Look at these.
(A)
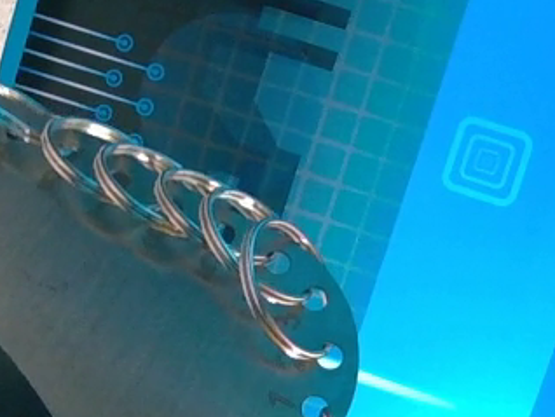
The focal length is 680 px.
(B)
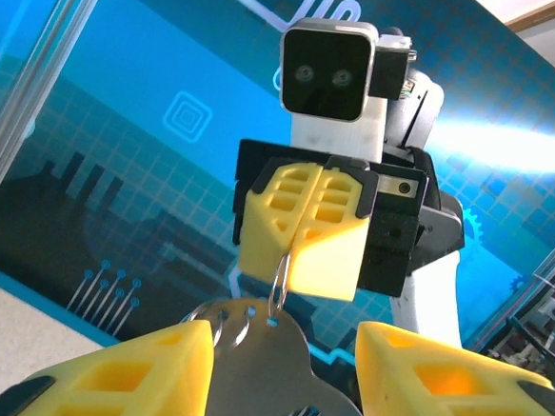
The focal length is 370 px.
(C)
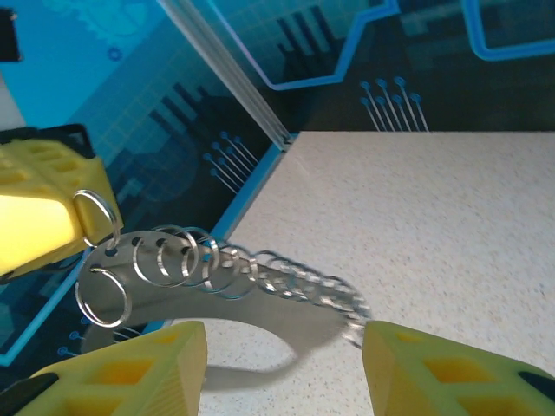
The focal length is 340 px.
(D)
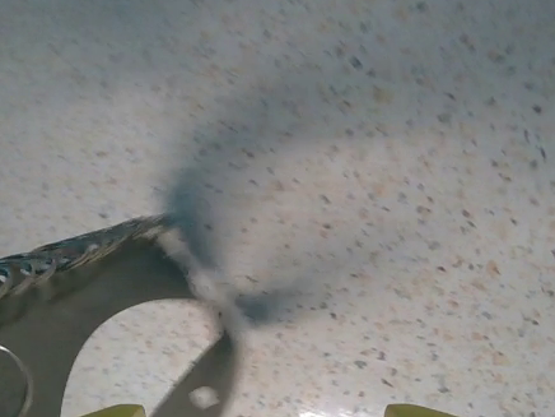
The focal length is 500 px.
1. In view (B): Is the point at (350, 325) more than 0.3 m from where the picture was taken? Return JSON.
{"estimate": true}
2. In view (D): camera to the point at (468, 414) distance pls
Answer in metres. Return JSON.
{"estimate_m": 0.167}
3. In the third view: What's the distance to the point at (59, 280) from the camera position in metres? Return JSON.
{"estimate_m": 0.688}
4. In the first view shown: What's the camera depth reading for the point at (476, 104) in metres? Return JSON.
{"estimate_m": 0.665}
